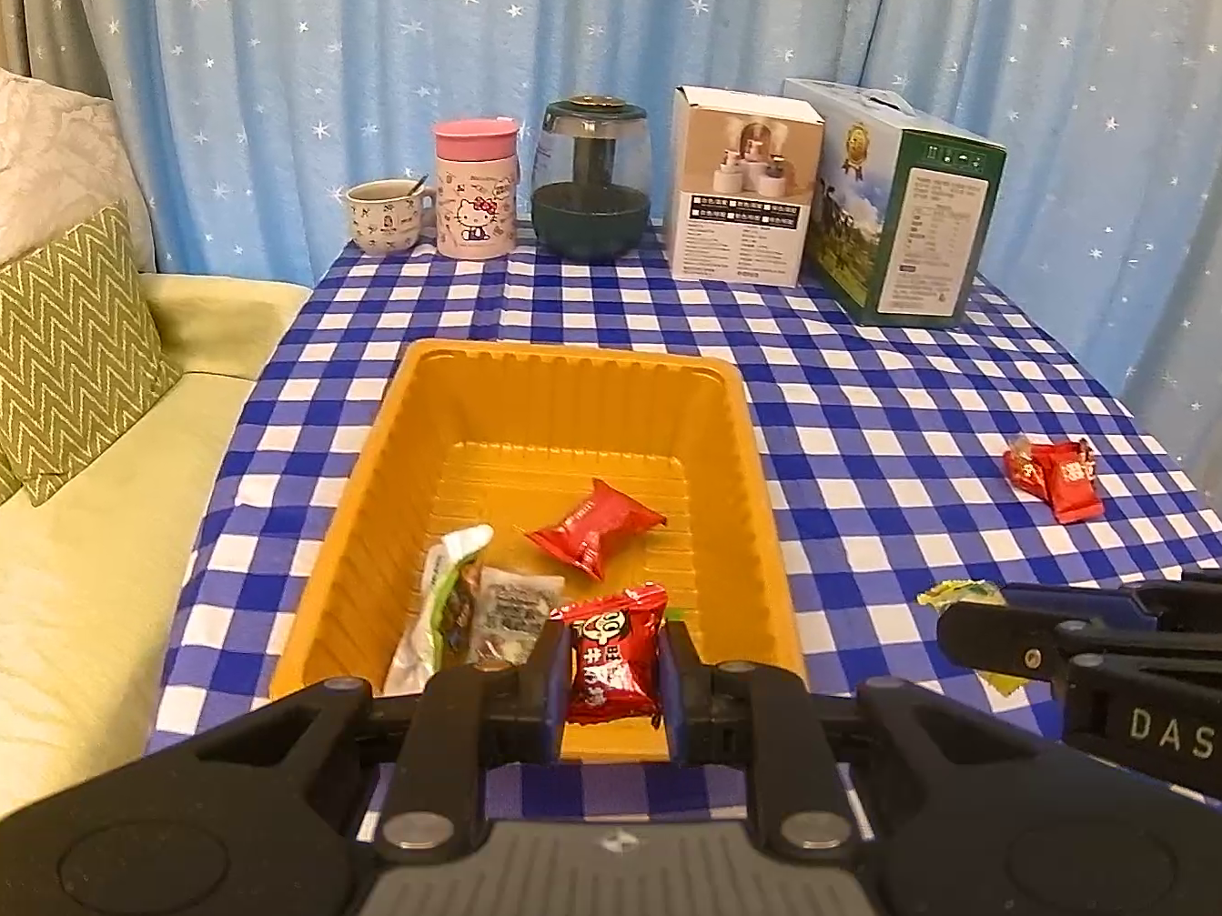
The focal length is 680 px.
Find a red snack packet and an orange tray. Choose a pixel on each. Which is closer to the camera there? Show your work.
Red snack packet: at (582, 538), depth ~ 36.7 cm
Orange tray: at (501, 435), depth ~ 45.3 cm
Comparison: 36.7 < 45.3
Closer to the camera: red snack packet
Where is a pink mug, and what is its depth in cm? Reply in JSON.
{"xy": [477, 168], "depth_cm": 63.2}
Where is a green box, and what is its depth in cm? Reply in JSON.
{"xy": [906, 188], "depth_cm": 53.9}
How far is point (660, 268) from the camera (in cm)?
69.1
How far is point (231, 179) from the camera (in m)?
1.009
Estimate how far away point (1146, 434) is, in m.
0.541
